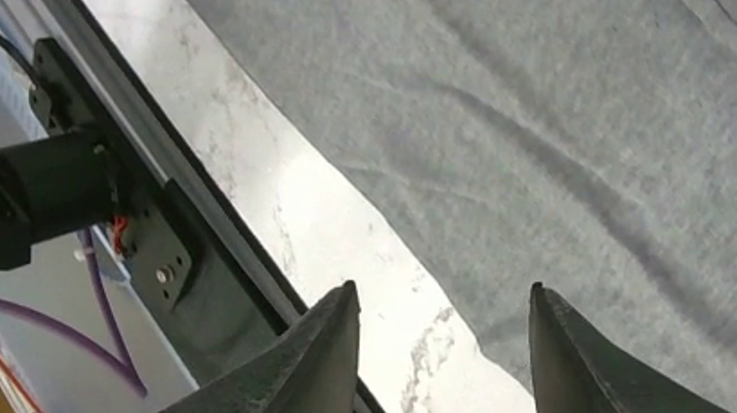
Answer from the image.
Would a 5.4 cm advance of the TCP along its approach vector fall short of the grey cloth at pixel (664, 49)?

yes

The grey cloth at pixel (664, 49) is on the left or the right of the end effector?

right

